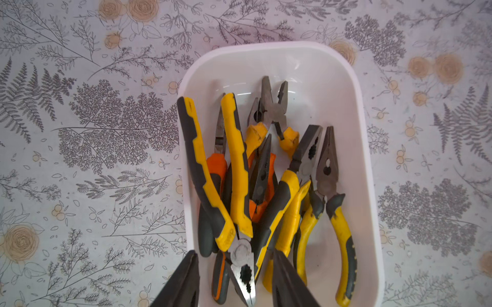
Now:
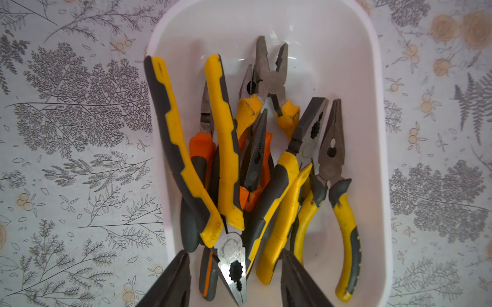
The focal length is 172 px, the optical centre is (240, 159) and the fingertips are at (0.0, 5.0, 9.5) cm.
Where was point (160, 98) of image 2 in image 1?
[188, 128]
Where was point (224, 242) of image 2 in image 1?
[236, 247]
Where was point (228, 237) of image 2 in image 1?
[239, 243]
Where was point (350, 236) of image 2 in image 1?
[346, 244]
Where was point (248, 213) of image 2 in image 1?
[256, 224]
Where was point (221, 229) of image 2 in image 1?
[233, 235]
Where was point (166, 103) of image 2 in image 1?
[194, 132]
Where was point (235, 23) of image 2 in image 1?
[246, 68]
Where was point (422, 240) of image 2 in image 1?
[417, 253]
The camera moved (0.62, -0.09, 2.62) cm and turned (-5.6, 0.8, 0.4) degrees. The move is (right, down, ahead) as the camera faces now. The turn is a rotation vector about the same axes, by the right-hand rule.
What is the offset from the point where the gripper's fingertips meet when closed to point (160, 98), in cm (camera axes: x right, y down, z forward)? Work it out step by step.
Match in image 1: (188, 128)
Lens distortion: small
Corrected for the turn = (188, 128) rotated by (5.6, -0.8, -0.4) degrees = (184, 110)
Parallax in x = 184 - 160 = 24 px
Pixels from centre = 184 - 240 = -56 px
Depth = (focal length · move right - pixels from centre · move ahead) / parallax = (172 · 0.62 - (-56) · 2.62) / 24 = (106.64 - (-146.72)) / 24 = 253.36 / 24 = 10.6 cm
Right of the camera ≈ -4.9 cm
Down from the camera ≈ -3.5 cm
From the fingertips = (right, down, depth) - fingertips = (-4.9, -3.5, 10.6) - (0.0, 5.0, 9.5) = (-4.9, -8.5, 1.1) cm
Would closing now pinch that exact spot? no
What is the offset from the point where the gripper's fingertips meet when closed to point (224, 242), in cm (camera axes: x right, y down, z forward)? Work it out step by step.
Match in image 1: (236, 247)
Lens distortion: small
Corrected for the turn = (236, 247) rotated by (5.6, -0.8, -0.4) degrees = (234, 227)
Parallax in y = 227 - 242 = -15 px
Pixels from centre = 227 - 159 = 68 px
Depth = (focal length · move down - pixels from centre · move ahead) / parallax = (172 · (-0.09) - 68 · 2.62) / (-15) = (-15.48 - 178.16) / (-15) = -193.64 / (-15) = 12.9 cm
Right of the camera ≈ -1.2 cm
Down from the camera ≈ 5.8 cm
From the fingertips = (right, down, depth) - fingertips = (-1.2, 5.8, 12.9) - (0.0, 5.0, 9.5) = (-1.2, 0.8, 3.4) cm
Would closing now pinch that exact spot? no
